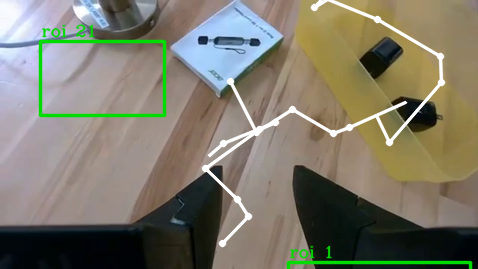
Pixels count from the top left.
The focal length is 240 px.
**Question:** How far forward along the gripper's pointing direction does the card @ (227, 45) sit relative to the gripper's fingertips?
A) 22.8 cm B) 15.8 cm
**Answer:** A

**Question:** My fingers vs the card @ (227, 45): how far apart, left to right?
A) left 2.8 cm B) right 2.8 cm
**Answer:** A

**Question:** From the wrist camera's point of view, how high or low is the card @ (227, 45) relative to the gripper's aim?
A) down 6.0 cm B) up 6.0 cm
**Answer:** B

